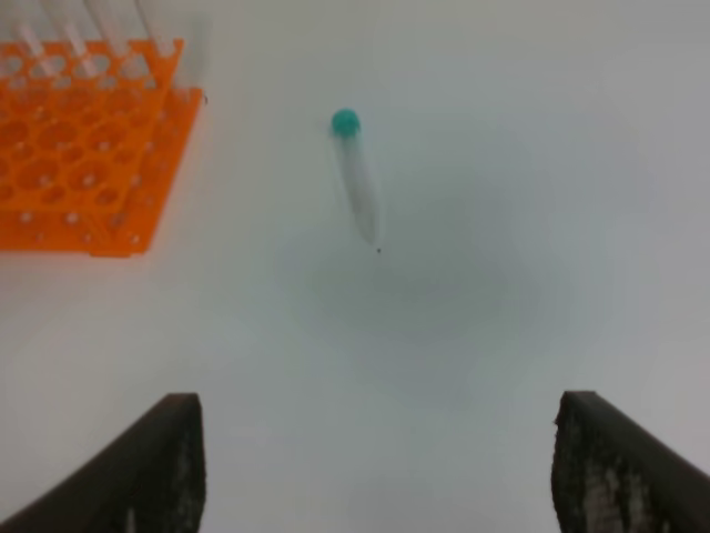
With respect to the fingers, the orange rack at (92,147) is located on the left.
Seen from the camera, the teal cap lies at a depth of 50.8 centimetres.
